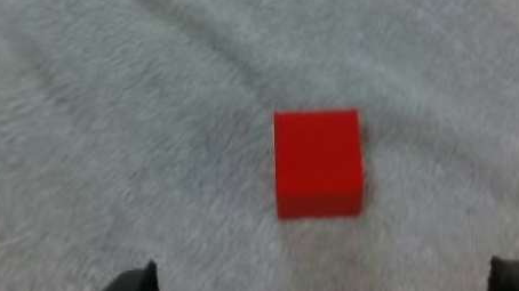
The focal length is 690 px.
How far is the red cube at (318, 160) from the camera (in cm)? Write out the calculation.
Physical span ≈ 4.9 cm
Endpoints: (317, 112), (320, 216)
Span in the image = √((320 - 317)² + (216 - 112)²) = 104 px
Distance from the camera = focal length · physical span / span in the image = 690 · 4.9 / 104 = 32.5 cm
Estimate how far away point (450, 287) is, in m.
0.318
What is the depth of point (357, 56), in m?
0.373
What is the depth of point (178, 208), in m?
0.334
